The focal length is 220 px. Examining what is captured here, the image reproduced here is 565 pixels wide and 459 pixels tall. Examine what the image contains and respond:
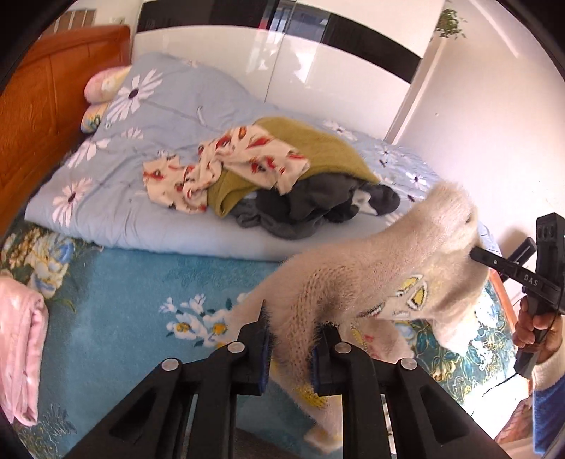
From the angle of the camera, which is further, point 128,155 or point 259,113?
point 259,113

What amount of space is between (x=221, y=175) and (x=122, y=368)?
0.422 metres

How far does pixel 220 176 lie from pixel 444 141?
114.97 inches

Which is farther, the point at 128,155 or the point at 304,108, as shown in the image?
the point at 304,108

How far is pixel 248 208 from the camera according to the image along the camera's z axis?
427 mm

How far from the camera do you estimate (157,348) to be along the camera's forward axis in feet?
0.928

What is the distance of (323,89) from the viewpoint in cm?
123.5

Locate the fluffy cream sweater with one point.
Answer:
[371,282]

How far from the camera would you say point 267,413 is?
262mm

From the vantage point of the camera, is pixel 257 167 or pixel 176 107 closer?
pixel 257 167

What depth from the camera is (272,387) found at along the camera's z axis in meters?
0.293

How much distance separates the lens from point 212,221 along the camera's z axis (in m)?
0.419

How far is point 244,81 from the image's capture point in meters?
1.148

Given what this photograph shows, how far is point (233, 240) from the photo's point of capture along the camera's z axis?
0.410 meters

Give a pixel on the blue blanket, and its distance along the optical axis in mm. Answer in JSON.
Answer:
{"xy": [117, 317], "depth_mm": 285}

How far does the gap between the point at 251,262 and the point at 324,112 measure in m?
1.453

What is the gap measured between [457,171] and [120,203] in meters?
2.944

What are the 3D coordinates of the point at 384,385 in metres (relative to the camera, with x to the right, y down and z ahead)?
(0.035, 0.049, 0.061)

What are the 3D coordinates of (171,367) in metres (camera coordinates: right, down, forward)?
(-0.041, 0.043, 0.061)
